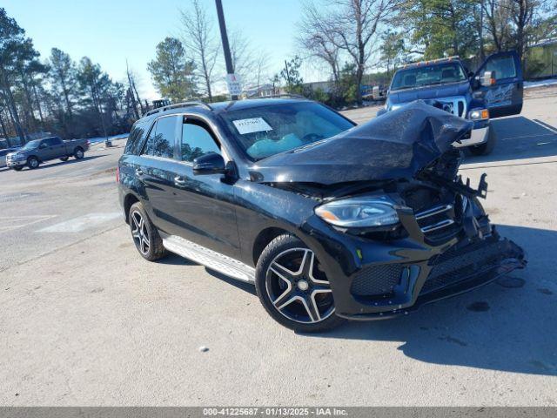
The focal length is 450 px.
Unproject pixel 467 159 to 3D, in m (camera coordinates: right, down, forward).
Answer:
(3.80, -0.99, 9.12)

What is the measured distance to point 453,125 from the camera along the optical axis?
338 centimetres

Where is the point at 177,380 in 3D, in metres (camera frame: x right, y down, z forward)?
(-0.68, 1.16, 3.07)

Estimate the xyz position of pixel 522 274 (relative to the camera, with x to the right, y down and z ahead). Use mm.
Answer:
(2049, 551, 3814)

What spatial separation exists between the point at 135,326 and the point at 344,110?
113ft

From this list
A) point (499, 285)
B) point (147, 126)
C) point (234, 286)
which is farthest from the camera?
point (147, 126)

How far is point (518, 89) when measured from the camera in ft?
35.9

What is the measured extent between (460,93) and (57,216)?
844 cm

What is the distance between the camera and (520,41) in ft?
111

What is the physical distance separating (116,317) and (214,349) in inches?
49.4

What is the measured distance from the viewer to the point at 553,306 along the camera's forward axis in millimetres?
3299

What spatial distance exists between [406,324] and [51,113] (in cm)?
7256

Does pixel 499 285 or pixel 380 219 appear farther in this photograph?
pixel 499 285

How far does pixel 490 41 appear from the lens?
3838 cm

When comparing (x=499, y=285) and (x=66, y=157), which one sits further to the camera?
(x=66, y=157)

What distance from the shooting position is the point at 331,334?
337cm

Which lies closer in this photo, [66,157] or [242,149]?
[242,149]

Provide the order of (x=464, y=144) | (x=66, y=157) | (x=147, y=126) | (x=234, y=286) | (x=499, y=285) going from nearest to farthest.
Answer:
(x=499, y=285) → (x=234, y=286) → (x=147, y=126) → (x=464, y=144) → (x=66, y=157)

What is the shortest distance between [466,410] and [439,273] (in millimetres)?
857

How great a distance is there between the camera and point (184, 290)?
179 inches

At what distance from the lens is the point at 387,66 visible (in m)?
42.1

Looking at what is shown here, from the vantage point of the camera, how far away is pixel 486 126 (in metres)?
8.43

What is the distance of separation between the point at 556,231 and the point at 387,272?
2.76 meters
